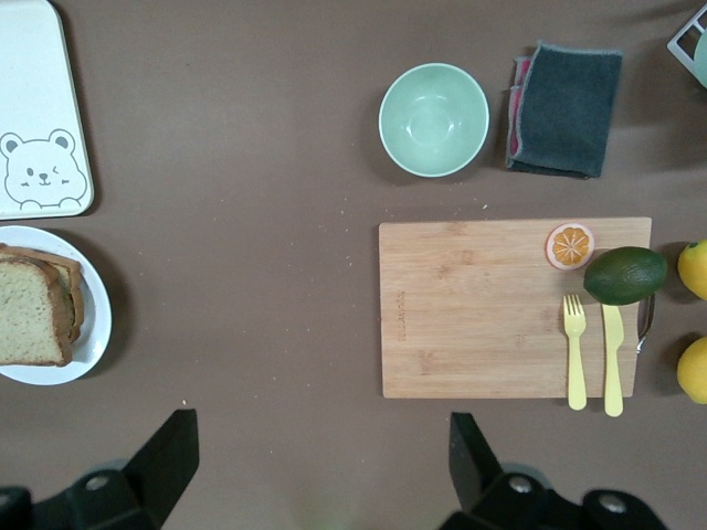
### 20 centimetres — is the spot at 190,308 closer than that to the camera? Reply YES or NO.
NO.

